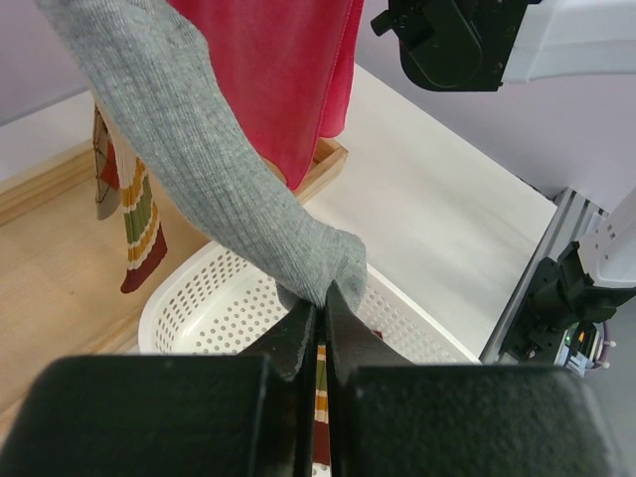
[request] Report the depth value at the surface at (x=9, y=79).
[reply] 523 mm.
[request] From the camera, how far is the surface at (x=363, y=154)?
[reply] 672 mm.
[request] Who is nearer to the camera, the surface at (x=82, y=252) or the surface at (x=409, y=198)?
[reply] The surface at (x=82, y=252).
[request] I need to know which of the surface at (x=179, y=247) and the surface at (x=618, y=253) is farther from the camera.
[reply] The surface at (x=179, y=247).
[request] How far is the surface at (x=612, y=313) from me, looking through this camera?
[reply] 475 mm.
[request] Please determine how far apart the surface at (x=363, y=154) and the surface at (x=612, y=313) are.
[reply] 423 mm.
